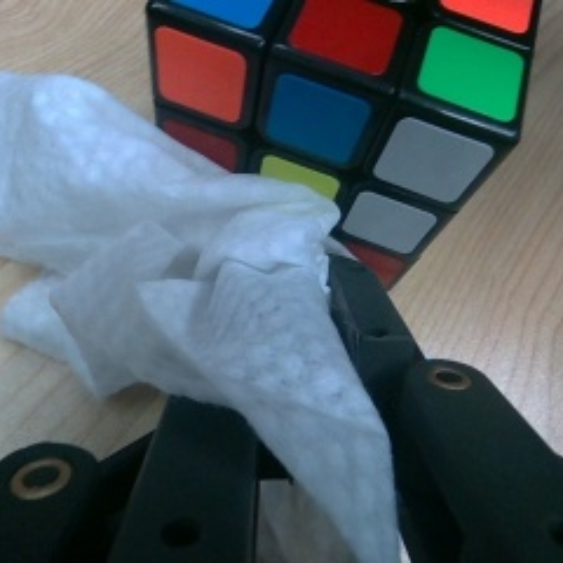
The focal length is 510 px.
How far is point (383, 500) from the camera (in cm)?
5.9
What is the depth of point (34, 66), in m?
0.134
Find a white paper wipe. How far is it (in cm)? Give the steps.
Position in the image: (177, 301)
Edges: (152, 384), (279, 183)
Size in pixels = sqrt((279 - 152)^2 + (384 - 183)^2) = 238 px
Actual size ≈ 3.7 cm
Distance from the camera = focal length * actual size / size in pixels = 510 * 3.7 / 238 = 7.9 cm
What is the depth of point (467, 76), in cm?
7.1
